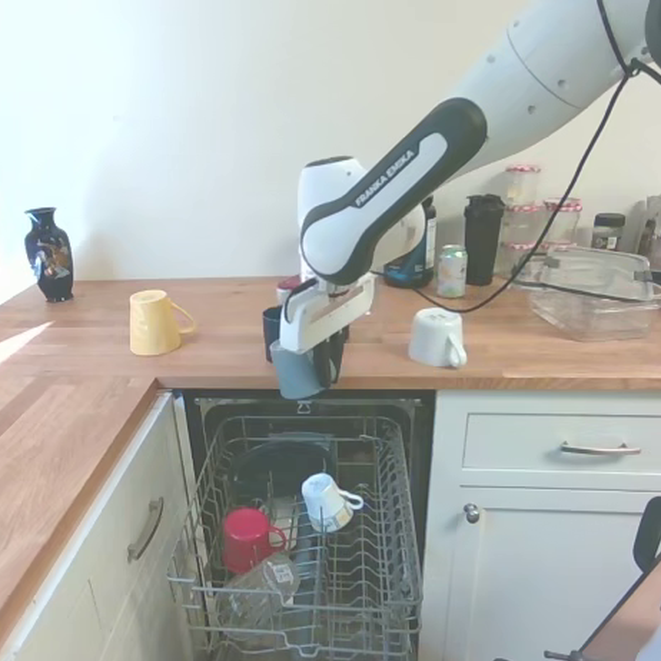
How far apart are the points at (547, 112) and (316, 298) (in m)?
0.368
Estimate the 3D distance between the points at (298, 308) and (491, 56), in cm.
37.6
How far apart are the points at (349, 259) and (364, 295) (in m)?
0.254
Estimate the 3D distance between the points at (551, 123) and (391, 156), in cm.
15.0
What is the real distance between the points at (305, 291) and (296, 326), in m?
0.053
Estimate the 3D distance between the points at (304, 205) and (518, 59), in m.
0.323
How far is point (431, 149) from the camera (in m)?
0.568
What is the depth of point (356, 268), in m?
0.670
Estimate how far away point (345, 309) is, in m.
0.877
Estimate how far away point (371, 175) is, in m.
0.617
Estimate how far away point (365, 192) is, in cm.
62.4
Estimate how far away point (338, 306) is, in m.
0.860
